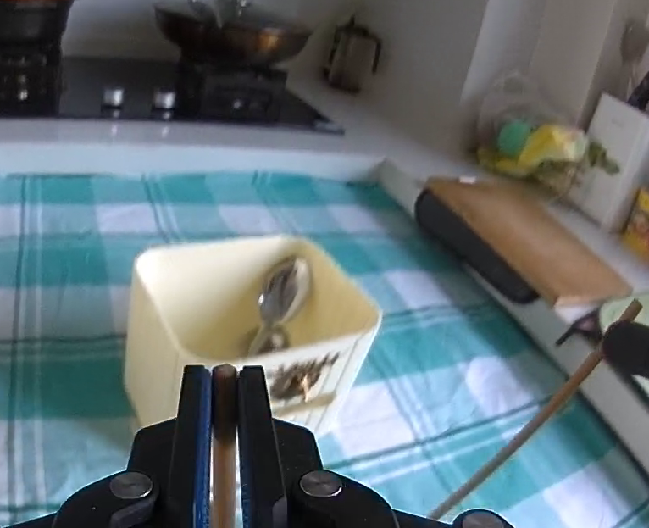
<question>What distance is the spot at <314, 112> from the camera at? Tell me briefly.</question>
<answer>It's about 102.3 cm away.</answer>
<question>please estimate depth for the spot at <589, 398>
Tell me briefly.</question>
<answer>55.3 cm or so.</answer>
<question>How far away does the spot at <343, 507> sit from the point where this was shot? Tell me briefly.</question>
<answer>It's about 7.8 cm away.</answer>
